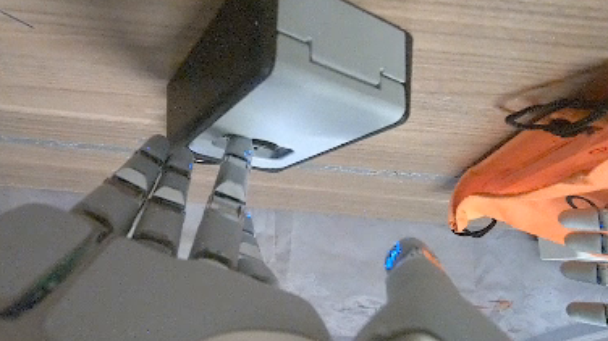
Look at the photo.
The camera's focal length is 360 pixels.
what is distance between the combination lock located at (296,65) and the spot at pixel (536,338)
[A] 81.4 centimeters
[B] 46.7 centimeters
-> A
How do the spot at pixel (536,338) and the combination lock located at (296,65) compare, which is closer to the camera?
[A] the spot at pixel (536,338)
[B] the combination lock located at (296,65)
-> B
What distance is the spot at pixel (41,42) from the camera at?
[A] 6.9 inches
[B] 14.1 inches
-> A
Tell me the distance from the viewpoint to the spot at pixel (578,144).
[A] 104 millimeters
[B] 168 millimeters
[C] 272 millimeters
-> C
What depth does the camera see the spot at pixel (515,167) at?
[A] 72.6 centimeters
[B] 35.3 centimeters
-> B
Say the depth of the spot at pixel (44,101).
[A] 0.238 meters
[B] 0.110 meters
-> A
